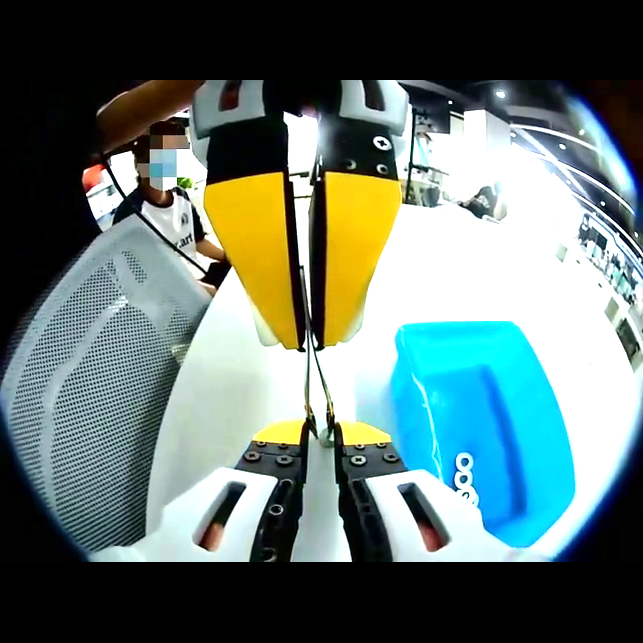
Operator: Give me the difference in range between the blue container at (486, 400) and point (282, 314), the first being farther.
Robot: ~8.0 centimeters
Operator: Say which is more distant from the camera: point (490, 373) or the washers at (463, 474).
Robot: point (490, 373)
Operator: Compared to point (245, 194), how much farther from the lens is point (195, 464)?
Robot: ~6.8 centimeters
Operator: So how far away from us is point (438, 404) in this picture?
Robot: ~13.7 centimeters
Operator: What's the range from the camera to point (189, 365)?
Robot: ~17.3 centimeters
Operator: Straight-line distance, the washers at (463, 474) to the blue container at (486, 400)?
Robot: ~6.9 centimeters
